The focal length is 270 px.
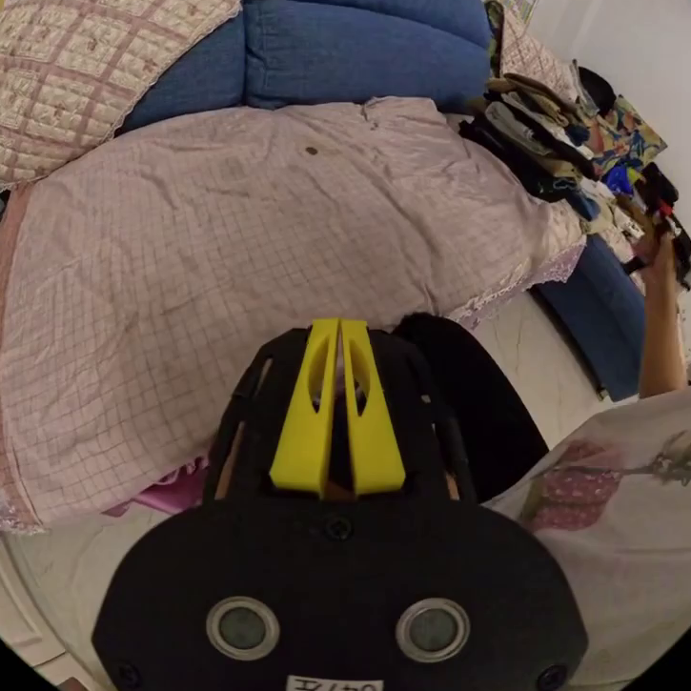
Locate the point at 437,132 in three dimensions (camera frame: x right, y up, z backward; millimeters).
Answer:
(384, 864, -840)

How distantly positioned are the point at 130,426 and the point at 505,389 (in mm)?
627

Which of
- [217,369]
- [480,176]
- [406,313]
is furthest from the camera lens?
[480,176]

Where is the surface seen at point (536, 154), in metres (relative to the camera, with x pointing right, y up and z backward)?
(0.777, 0.748, -0.738)

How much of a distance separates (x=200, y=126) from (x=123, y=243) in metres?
0.475

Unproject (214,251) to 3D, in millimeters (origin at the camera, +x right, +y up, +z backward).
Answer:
(-230, 162, -418)

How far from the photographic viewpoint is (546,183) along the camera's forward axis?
781mm

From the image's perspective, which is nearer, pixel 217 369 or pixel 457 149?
pixel 217 369

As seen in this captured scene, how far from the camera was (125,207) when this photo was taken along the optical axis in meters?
0.416

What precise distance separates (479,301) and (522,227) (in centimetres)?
42.7

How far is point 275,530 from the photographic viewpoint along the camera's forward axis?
0.166ft

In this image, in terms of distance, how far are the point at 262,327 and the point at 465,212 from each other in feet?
2.090

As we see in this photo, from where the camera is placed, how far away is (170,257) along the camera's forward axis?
39.7 cm

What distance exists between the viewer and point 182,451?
321mm

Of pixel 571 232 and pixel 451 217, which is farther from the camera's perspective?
pixel 571 232

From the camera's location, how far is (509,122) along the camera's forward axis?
0.728 meters

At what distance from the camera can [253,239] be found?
44.4 cm

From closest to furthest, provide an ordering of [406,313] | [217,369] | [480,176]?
1. [217,369]
2. [406,313]
3. [480,176]

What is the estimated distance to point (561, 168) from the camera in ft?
2.270

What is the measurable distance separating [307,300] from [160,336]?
0.243 metres

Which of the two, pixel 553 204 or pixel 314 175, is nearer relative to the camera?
pixel 314 175

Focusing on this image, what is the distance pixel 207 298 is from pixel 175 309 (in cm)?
5.4

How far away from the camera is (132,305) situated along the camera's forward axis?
352 mm
